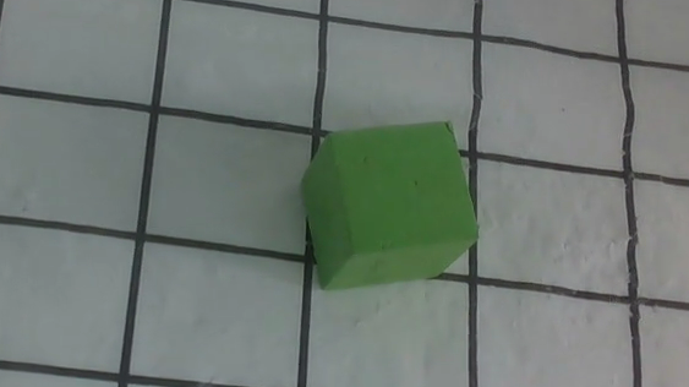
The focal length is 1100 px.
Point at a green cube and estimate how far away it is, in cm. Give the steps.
Pixel: (389, 203)
Opposite edges: (306, 215), (470, 194)
Size in pixels = √((470 - 306)² + (215 - 194)²) = 165 px
Real size ≈ 4.5 cm
Distance = focal length × real size / size in pixels = 1100 × 4.5 / 165 = 30.0 cm
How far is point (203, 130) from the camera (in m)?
0.321
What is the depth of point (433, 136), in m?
0.288
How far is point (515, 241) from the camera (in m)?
0.324
